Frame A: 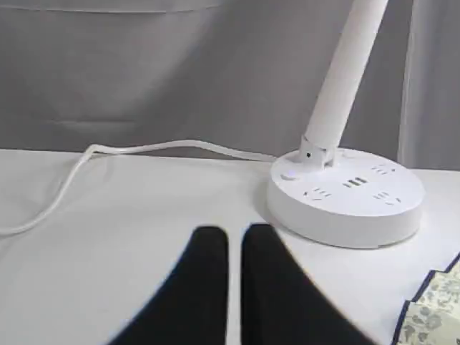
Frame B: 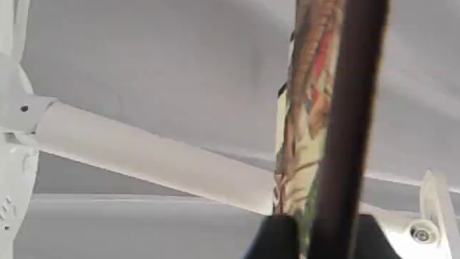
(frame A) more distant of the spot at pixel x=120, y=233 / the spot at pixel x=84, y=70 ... spot at pixel x=84, y=70
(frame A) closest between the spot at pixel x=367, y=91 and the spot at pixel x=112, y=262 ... spot at pixel x=112, y=262
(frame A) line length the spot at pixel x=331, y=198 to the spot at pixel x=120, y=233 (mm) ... 188
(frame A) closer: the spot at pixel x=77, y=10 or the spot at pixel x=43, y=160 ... spot at pixel x=43, y=160
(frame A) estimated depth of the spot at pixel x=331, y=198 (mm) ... 579
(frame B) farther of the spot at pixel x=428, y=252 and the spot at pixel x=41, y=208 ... spot at pixel x=41, y=208
